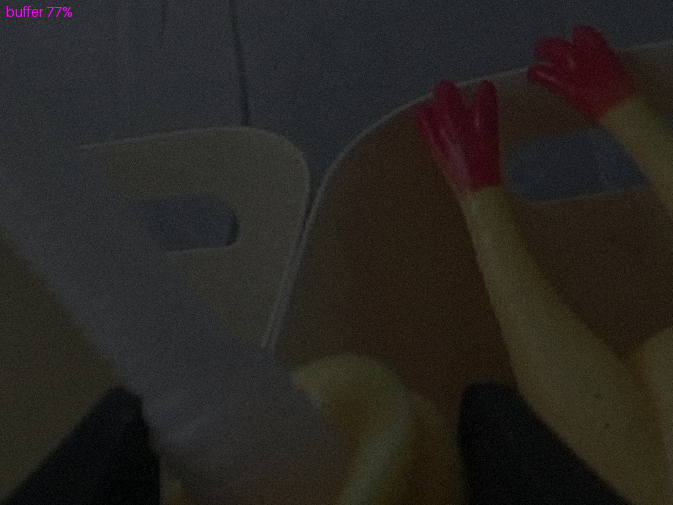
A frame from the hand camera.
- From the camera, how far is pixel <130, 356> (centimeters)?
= 10.0
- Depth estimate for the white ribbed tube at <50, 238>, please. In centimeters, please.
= 9.9
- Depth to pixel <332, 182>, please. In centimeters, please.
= 29.5
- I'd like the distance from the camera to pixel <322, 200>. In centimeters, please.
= 28.9
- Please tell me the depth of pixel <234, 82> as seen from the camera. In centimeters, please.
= 51.4
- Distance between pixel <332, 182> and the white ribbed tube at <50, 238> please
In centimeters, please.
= 19.9
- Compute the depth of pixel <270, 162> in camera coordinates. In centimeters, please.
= 33.4
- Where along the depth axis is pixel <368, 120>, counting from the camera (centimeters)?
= 51.7
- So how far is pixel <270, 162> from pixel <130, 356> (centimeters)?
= 23.7
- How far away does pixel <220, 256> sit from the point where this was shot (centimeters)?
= 38.0
